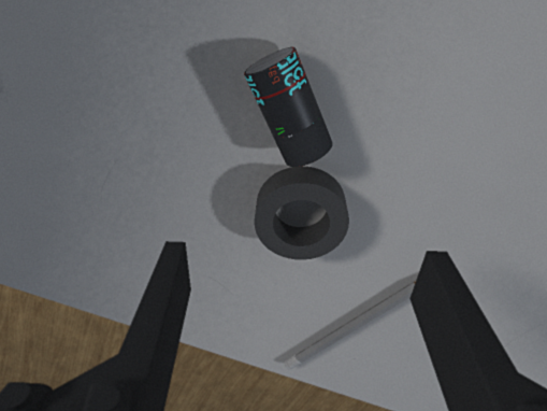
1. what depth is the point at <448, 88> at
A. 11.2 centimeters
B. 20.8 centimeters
B.
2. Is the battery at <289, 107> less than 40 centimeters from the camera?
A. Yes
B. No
A.
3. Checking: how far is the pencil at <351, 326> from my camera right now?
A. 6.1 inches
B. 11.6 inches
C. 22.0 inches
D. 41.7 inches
B.
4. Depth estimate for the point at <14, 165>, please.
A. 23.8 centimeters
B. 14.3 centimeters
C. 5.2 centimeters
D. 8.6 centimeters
A.
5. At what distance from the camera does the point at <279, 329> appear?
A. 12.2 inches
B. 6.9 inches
A.
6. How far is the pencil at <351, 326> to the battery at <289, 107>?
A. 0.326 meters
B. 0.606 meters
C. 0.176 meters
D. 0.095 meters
C.
